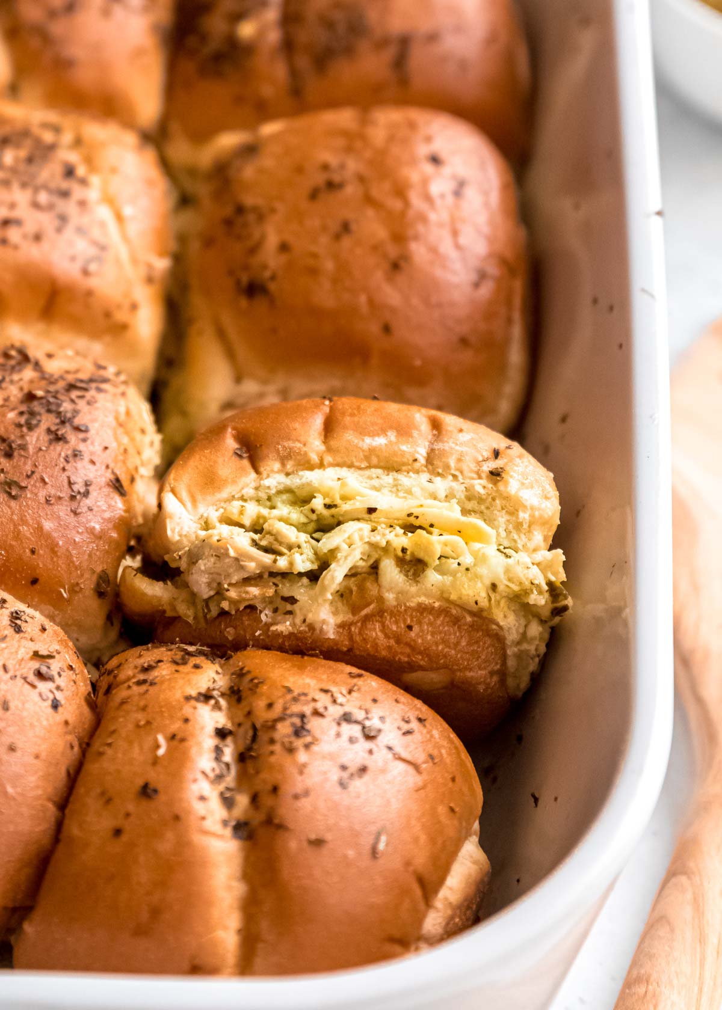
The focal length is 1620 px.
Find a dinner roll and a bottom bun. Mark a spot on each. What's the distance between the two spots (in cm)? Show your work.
Dinner roll: at (257, 823), depth ~ 22.1 cm
Bottom bun: at (389, 650), depth ~ 24.7 cm
Difference in the image plane ~ 2.8 cm
Depth difference = 24.7 - 22.1 = 2.6 cm
Straight-line distance = sqrt(difference in the image plane**2 + depth difference**2) = sqrt(2.8**2 + 2.6**2) = 3.8 cm
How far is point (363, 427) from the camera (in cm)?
25.4
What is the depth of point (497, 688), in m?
0.26
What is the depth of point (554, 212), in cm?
31.6
